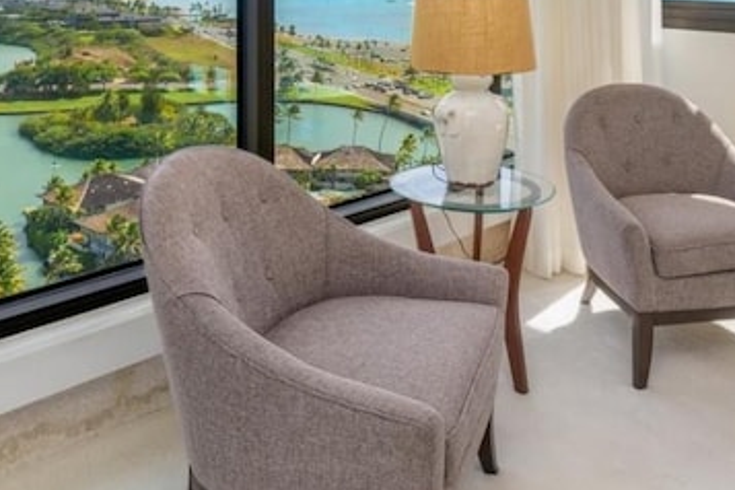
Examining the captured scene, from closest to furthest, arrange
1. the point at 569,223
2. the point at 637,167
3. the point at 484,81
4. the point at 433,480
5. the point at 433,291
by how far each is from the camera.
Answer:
1. the point at 433,480
2. the point at 433,291
3. the point at 484,81
4. the point at 637,167
5. the point at 569,223

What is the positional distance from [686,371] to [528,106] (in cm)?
129

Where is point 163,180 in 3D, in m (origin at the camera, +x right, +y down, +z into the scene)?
(-0.44, -0.14, 1.87)

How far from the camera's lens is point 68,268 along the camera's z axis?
7.87 ft

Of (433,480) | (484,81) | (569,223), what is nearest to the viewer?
(433,480)

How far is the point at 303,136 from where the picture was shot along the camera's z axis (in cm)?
297

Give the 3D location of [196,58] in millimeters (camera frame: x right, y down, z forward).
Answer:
(-519, -567, 2598)

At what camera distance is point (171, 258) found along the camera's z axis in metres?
1.71

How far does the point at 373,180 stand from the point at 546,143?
81 centimetres

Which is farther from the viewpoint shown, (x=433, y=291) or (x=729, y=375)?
(x=729, y=375)

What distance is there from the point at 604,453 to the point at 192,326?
4.18 ft

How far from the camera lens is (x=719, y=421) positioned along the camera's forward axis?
2.52 metres

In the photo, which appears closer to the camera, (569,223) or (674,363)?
(674,363)

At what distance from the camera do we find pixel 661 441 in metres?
2.42

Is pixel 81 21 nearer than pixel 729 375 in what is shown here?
Yes

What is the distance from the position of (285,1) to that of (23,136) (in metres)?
1.00

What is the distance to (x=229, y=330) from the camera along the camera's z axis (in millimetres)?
1614

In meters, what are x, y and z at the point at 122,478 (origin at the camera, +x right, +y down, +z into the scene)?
(-0.63, 0.60, 2.26)

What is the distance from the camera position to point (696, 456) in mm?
2340

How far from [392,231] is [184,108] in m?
0.94

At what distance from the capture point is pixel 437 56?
2.55 meters

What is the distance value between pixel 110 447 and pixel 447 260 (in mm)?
1048

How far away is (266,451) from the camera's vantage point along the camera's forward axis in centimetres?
163
